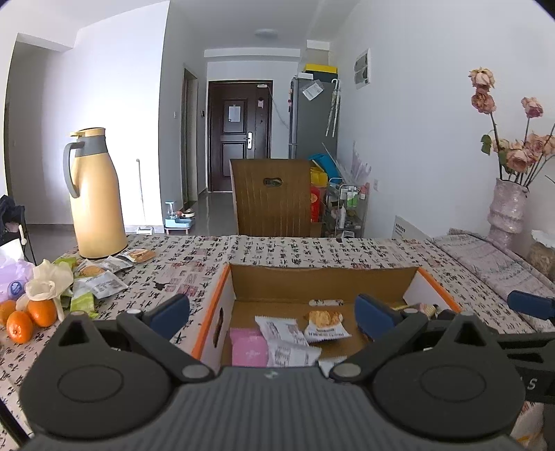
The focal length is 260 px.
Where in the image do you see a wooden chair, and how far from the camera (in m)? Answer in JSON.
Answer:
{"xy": [274, 198], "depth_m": 1.209}

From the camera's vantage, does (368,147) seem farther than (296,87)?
No

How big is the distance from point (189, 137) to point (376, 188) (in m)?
2.951

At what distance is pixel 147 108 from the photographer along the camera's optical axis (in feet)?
7.455

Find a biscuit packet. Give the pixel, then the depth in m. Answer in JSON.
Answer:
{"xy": [324, 324], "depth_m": 0.339}

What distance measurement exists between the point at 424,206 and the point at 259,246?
42.04 inches

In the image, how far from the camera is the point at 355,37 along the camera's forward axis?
196.1 cm

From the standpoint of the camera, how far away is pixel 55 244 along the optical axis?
7.328 ft

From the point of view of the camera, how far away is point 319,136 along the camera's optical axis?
291.1cm

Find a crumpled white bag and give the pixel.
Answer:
(45,283)

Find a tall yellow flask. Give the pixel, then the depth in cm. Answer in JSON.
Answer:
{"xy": [95, 198], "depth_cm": 49.2}

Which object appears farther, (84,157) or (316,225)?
(316,225)

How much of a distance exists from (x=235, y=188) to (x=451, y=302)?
3.253 ft

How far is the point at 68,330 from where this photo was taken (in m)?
0.064

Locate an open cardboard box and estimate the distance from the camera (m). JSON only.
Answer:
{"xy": [323, 281], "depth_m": 0.407}

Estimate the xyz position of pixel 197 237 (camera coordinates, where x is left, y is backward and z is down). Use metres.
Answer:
(0.204, -0.680, 0.015)

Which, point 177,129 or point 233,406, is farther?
point 177,129

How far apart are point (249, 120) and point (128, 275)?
4485mm

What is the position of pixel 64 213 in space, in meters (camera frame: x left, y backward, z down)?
(2.723, -2.580, -0.240)

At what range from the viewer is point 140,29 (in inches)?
75.64

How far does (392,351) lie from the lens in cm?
6.6

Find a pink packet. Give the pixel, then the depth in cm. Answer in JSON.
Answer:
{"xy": [248, 349], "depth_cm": 28.9}

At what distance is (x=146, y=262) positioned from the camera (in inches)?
21.05
